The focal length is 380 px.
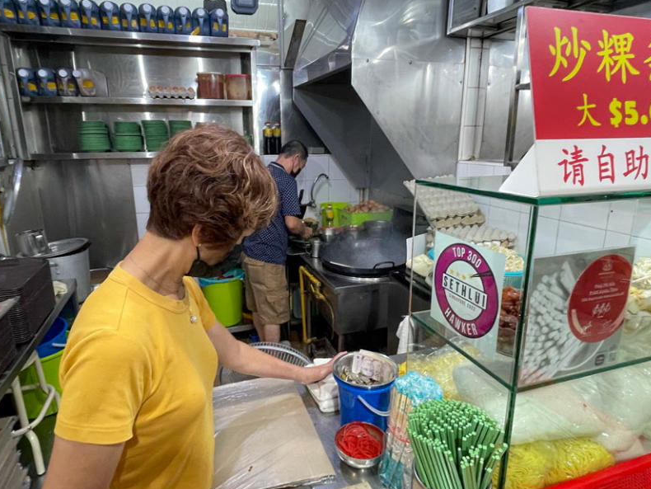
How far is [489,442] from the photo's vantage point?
0.60 m

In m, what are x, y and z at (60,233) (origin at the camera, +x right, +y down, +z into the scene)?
(-2.28, -0.09, 3.14)

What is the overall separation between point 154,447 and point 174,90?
9.62 ft

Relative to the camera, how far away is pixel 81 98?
2.72 meters

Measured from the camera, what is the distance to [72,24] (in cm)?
260

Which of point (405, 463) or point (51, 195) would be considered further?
point (51, 195)

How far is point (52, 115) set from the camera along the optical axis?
303 centimetres

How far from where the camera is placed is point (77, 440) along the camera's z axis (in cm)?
59

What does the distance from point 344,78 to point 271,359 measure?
2.38 metres

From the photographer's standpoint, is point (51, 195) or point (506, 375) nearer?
point (506, 375)

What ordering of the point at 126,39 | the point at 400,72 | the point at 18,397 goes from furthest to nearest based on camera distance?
the point at 126,39
the point at 400,72
the point at 18,397

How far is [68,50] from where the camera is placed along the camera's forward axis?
2943mm

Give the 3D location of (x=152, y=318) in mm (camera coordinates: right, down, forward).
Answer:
(-332, 141, 710)

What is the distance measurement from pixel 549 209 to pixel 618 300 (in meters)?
0.26

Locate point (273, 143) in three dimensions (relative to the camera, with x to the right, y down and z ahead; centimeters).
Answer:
(-49, -93, 344)

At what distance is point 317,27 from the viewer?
280cm

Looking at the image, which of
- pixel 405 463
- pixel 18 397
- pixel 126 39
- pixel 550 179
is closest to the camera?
pixel 550 179

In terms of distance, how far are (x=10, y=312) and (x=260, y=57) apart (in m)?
2.90

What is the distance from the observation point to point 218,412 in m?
1.08

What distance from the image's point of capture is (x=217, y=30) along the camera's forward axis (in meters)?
2.89

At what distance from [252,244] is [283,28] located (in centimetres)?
207

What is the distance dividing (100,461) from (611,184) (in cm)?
91

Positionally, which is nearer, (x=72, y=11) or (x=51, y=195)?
(x=72, y=11)
